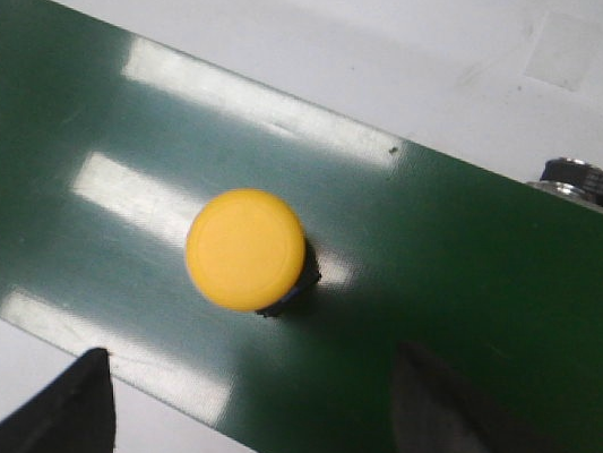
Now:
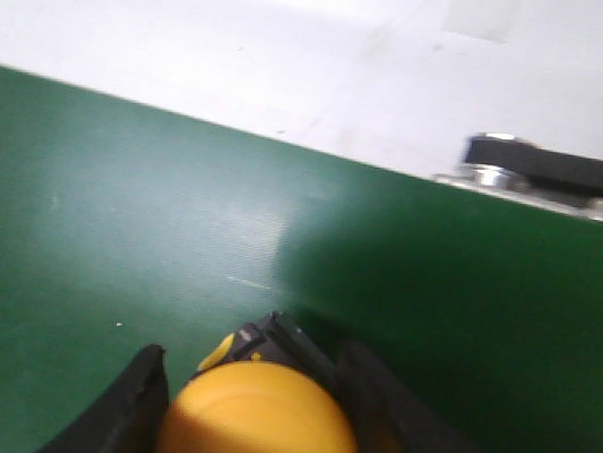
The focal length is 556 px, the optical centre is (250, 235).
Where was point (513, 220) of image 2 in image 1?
[589, 223]
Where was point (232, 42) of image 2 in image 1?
[344, 65]
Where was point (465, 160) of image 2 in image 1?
[546, 178]
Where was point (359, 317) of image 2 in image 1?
[455, 288]
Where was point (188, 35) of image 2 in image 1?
[307, 55]
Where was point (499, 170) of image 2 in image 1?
[574, 189]
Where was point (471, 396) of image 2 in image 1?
[543, 362]
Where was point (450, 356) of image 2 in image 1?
[529, 327]
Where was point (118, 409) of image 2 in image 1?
on the gripper
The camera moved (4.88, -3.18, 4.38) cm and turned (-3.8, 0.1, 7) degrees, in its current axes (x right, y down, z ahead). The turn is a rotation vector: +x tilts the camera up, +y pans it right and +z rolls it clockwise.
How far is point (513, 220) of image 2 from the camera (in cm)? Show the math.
In image 1: (589, 223)
Lens distortion: small
Corrected for the turn = (589, 223) rotated by (3.8, -0.1, -7) degrees = (583, 145)
Disparity in y = 145 − 220 = -75 px
Pixels from centre = 145 − 235 = -90 px
Depth = (focal length × move down − pixels from centre × move ahead) / disparity = (556 × (-3.18) − (-90) × 4.38) / (-75) = (-1768.08 − (-394.2)) / (-75) = -1373.88 / (-75) = 18.3 cm
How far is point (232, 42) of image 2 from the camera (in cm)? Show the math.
In image 1: (344, 65)
Lens distortion: small
Corrected for the turn = (344, 65) rotated by (3.8, -0.1, -7) degrees = (321, 13)
Disparity in x = 321 − 232 = 89 px
Pixels from centre = 321 − 250 = 71 px
Depth = (focal length × move right − pixels from centre × move ahead) / disparity = (556 × 4.88 − 71 × 4.38) / 89 = (2713.28 − 310.98) / 89 = 2402.3 / 89 = 27.0 cm
